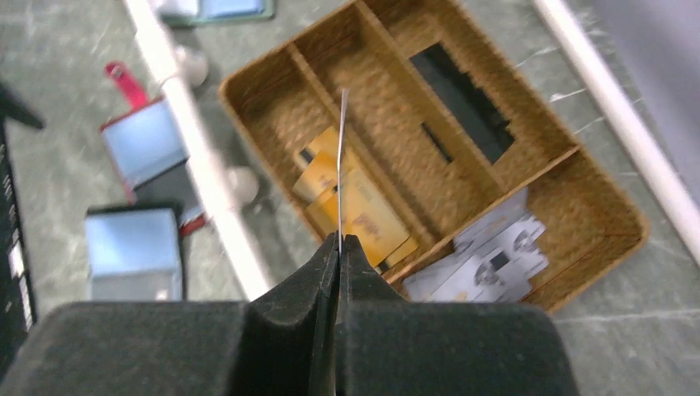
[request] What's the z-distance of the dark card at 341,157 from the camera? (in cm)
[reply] Approximately 38.7 centimeters
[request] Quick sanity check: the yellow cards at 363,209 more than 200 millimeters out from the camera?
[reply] Yes
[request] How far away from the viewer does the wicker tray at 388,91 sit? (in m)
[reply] Approximately 0.407 meters
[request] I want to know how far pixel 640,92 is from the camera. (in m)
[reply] Approximately 0.400 meters
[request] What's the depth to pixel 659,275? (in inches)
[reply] Approximately 14.5 inches
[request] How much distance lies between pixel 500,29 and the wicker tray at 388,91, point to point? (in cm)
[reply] Approximately 15.5 centimeters
